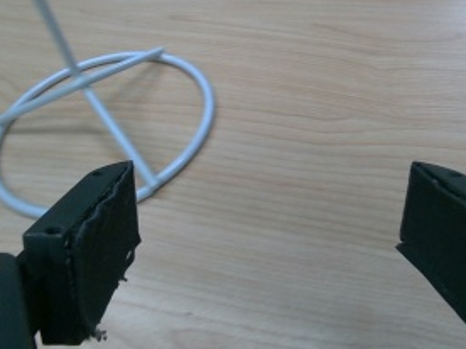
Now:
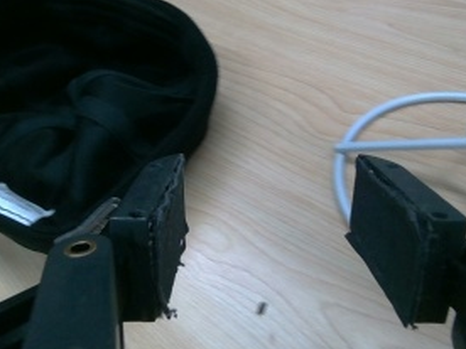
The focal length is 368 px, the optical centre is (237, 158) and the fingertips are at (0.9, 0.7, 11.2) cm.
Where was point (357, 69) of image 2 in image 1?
[40, 54]
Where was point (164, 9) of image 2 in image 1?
out of view
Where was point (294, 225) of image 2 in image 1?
out of view
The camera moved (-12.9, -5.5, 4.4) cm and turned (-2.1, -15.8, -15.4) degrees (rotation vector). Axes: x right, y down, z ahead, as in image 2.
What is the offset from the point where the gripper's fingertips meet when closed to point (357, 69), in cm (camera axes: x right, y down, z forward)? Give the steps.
Same point in image 1: (40, 54)
Lens distortion: small
Without the rotation = (40, 54) rotated by (2.1, 15.8, 15.4) degrees = (186, 17)
Disparity in x = 186 - 357 = -171 px
Pixels from centre = 186 - 237 = -51 px
Depth = (focal length × move right - pixels from centre × move ahead) / disparity = (368 × (-12.9) - (-51) × 4.4) / (-171) = (-4747.2 - (-224.4)) / (-171) = -4522.8 / (-171) = 26.4 cm
Right of the camera = (x - centre x) × depth / focal length = (357 - 237) × 26.4 / 368 = 8.6 cm
Down from the camera = (y - centre y) × depth / focal length = (69 - 158) × 26.4 / 368 = -6.4 cm
From the fingertips = (right, down, depth) - fingertips = (8.6, -6.4, 26.4) - (0.9, 0.7, 11.2) = (7.7, -7.1, 15.2) cm
Between the fingers? no
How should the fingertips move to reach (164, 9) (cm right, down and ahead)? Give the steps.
Same point in image 1: out of view, so can't triangulate
Estimated depth ≈ 24.8 cm
Right of the camera = (x - centre x) × depth / focal length = (164 - 237) × 24.8 / 368 = -4.9 cm
Down from the camera = (y - centre y) × depth / focal length = (9 - 158) × 24.8 / 368 = -10.0 cm
From the fingertips = (right, down, depth) - fingertips = (-4.9, -10.0, 24.8) - (0.9, 0.7, 11.2) = (-5.8, -10.7, 13.6) cm
Between the fingers? no
